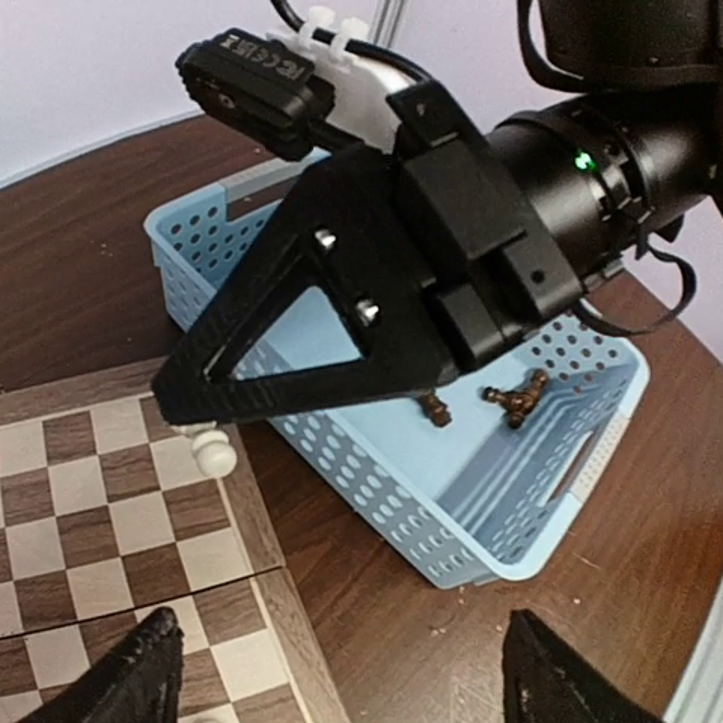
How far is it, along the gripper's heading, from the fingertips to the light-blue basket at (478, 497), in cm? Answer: 19.8
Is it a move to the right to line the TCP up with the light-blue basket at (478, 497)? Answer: Yes.
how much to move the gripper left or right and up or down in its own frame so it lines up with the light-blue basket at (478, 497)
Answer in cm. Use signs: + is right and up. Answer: [8.9, -11.9]
